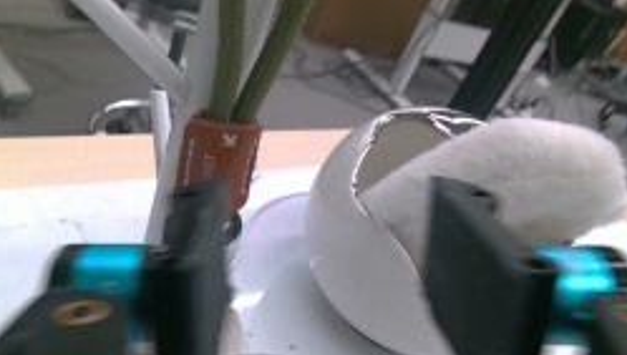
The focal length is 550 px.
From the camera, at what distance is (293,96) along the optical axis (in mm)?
2123

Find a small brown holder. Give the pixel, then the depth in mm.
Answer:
[220, 154], 159 mm

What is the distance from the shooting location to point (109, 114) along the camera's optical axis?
1.499 meters

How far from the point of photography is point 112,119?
4.932ft

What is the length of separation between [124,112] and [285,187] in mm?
1287

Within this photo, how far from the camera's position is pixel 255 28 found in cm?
15.4

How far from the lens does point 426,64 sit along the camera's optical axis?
288.4cm

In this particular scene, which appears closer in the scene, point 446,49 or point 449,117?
point 449,117

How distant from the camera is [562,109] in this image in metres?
3.267

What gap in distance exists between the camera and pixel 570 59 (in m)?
3.773

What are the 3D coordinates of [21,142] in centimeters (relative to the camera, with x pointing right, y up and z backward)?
(-18.9, 2.3, -34.3)

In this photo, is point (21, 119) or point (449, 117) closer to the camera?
point (449, 117)

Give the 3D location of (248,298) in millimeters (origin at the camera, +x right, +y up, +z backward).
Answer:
(-34, -62, -274)

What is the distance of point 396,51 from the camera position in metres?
2.780

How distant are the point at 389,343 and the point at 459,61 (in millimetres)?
2484

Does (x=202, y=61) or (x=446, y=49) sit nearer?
(x=202, y=61)

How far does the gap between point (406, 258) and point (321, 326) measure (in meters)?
0.077

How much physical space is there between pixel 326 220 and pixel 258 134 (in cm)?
9.9
